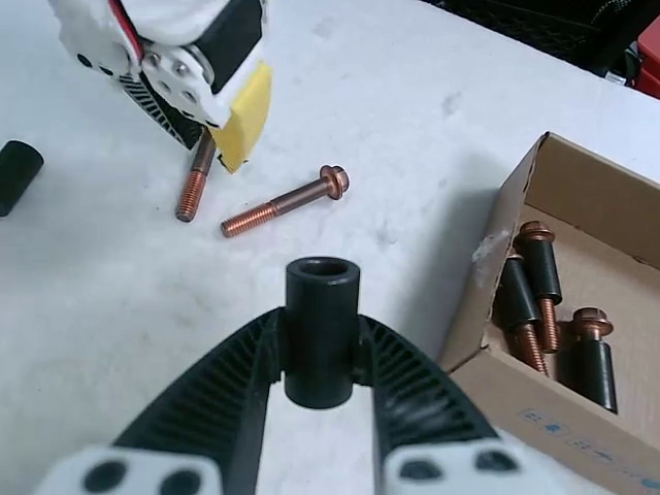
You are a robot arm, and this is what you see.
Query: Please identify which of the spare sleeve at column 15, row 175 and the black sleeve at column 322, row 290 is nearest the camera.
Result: The black sleeve, it seems.
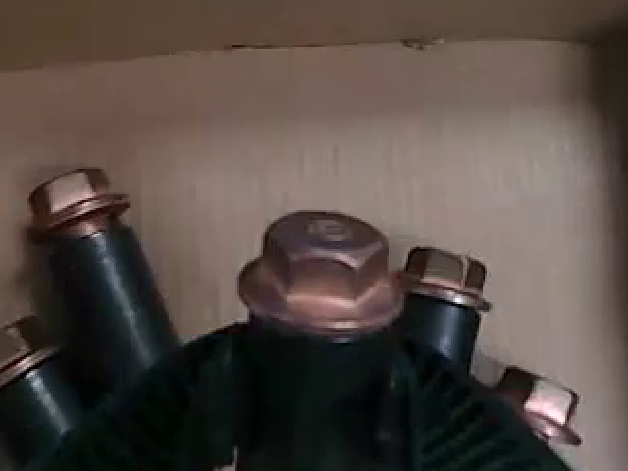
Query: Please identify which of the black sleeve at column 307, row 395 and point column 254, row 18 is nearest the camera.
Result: The black sleeve at column 307, row 395, it seems.
